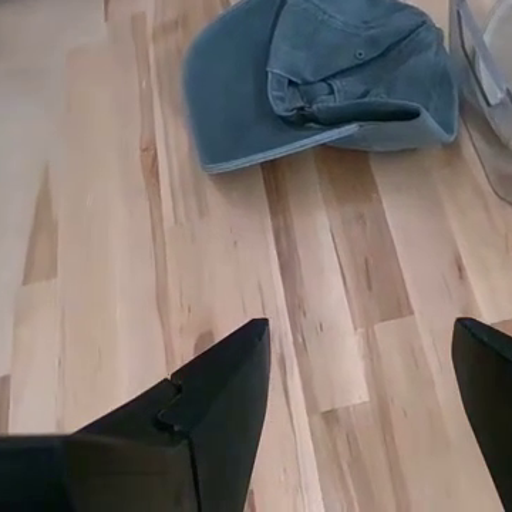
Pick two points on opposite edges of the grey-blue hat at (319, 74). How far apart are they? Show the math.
True size ≈ 22.0 cm
Endpoints: (186, 91), (448, 59)
Size in the image = √((448 - 186)² + (91 - 59)²) = 264 px
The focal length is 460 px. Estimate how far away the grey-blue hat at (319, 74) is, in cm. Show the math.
Depth = focal length · true size / size in the image = 460 · 22.0 / 264 = 38.3 cm
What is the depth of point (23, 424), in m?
0.336
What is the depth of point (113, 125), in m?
0.424
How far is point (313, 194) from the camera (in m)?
0.370
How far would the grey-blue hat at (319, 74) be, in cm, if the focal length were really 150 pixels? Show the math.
Depth = focal length · true size / size in the image = 150 · 22.0 / 264 = 12.5 cm
